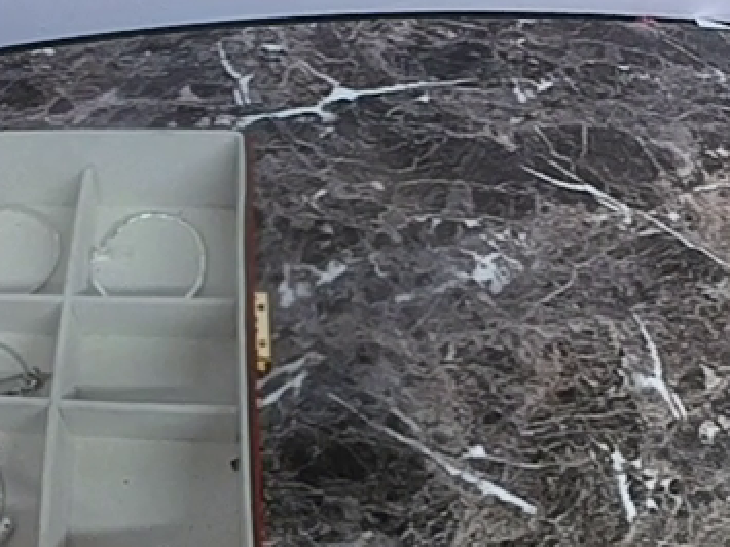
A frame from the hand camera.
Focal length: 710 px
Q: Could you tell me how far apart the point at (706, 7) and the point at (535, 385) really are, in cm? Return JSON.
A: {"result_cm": 53.5}
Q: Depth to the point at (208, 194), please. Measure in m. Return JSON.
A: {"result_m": 0.379}
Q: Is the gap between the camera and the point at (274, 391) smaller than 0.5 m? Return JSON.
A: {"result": true}
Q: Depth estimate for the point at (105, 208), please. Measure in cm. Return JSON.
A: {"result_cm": 37.5}
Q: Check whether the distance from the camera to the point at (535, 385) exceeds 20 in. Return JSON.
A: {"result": false}
